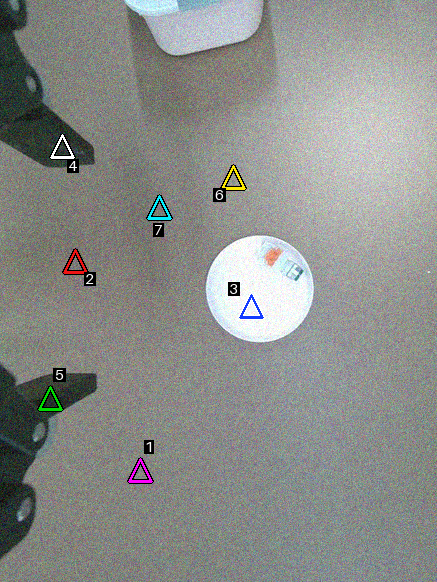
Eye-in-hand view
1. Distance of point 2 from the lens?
66.9 cm.
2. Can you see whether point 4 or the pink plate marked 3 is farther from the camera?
The pink plate marked 3.
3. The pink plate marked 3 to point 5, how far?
52.3 cm.
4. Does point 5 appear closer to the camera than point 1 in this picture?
Yes.
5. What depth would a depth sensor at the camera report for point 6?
63.6 cm.
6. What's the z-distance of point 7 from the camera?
65.1 cm.
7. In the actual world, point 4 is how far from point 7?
53.4 cm.
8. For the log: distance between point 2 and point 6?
33.6 cm.
